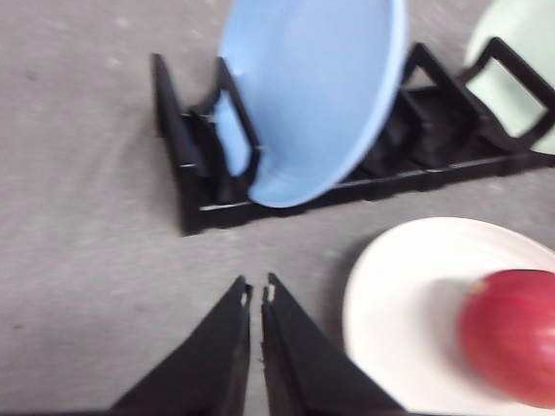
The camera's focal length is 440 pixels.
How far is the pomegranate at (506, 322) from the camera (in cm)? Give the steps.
Actual size ≈ 7.1 cm
Edge pixels: (506, 271), (506, 393)
Size in the image = 393 - 271 = 122 px
Distance from the camera = focal length · actual size / size in the image = 440 · 7.1 / 122 = 25.6 cm
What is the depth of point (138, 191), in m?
0.36
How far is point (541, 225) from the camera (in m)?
0.39
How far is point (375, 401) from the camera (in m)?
0.07
